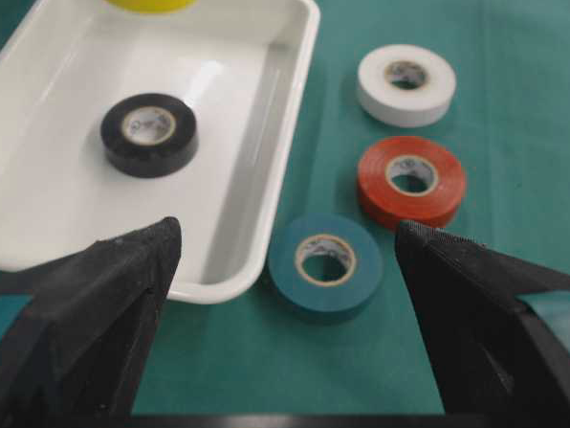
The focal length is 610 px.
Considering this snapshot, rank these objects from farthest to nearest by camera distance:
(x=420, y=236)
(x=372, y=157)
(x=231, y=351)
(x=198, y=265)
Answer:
(x=372, y=157) > (x=198, y=265) > (x=231, y=351) > (x=420, y=236)

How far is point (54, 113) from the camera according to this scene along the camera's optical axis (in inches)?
18.02

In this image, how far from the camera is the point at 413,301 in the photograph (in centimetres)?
15.3

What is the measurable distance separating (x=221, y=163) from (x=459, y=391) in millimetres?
327

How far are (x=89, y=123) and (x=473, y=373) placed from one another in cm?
38.8

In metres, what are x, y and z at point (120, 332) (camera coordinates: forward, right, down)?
(0.135, -0.036, 0.026)

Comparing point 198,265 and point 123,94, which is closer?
point 198,265

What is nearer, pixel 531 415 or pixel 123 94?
pixel 531 415

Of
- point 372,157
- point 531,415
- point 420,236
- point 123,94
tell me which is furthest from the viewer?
point 123,94

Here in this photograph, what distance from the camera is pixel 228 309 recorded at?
36.9 centimetres

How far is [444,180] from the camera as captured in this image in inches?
16.17

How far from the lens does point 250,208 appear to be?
1.321ft

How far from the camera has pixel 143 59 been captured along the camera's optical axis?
1.630 ft

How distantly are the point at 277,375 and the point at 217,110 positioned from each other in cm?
21.4

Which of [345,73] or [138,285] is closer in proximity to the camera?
[138,285]

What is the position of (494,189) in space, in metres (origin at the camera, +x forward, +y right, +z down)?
(0.432, 0.149, -0.018)

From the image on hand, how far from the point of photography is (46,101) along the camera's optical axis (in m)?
0.464

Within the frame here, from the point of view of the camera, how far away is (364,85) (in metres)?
0.464

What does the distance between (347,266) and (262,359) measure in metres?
0.076

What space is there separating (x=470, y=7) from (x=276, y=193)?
1.027 feet

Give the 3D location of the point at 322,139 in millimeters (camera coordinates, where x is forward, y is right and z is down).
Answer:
(454, 28, -56)

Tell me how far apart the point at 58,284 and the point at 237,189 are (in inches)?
12.53

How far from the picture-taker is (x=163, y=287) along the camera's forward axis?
0.149 metres
